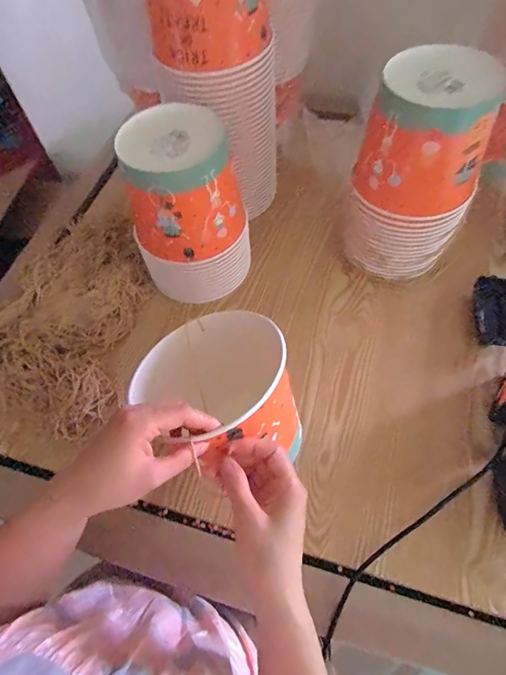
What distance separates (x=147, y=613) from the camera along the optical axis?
1.272 feet

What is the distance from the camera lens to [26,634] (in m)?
0.30

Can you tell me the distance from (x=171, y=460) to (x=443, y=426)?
344mm

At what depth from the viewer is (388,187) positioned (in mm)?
497

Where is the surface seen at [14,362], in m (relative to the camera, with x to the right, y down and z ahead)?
(-0.326, 0.035, 0.541)

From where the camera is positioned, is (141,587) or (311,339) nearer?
(141,587)

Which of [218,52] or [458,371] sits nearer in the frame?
[218,52]

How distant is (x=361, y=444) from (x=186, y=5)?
1.737 feet

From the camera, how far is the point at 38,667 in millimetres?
273

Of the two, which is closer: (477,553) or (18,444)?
(477,553)

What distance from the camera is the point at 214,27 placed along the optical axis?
1.470 feet

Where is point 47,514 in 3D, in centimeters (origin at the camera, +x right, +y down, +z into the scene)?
(-14.9, 12.8, 28.5)

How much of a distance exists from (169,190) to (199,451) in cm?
29.5

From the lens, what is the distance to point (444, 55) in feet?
1.47

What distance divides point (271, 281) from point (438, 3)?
20.25 inches

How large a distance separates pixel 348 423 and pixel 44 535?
1.135 feet

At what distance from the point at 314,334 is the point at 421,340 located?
148 millimetres

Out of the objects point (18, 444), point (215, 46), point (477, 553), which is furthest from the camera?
point (18, 444)

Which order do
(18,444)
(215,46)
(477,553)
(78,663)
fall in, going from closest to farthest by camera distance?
(78,663), (477,553), (215,46), (18,444)

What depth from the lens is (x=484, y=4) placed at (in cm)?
61.7

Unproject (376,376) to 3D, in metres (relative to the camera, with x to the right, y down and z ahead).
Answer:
(0.166, 0.052, 0.534)

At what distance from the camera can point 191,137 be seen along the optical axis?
1.520 feet

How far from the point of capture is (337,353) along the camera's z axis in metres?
0.55
